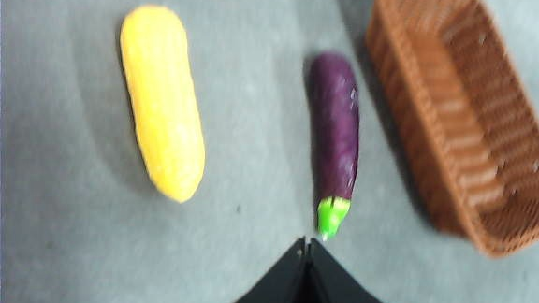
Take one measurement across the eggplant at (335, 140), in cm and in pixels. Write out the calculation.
Actual size ~ 15.1 cm
Edge pixels: (330, 52), (341, 223)
Apparent size = sqrt((341 - 330)**2 + (223 - 52)**2) = 171 px
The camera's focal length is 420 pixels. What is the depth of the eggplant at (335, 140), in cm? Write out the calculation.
Depth = focal length * actual size / apparent size = 420 * 15.1 / 171 = 37.1 cm
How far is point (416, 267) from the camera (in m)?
0.39
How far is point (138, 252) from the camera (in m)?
0.26
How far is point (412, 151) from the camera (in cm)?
42.0
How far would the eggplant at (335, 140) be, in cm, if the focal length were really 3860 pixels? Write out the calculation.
Depth = focal length * actual size / apparent size = 3860 * 15.1 / 171 = 340.9 cm
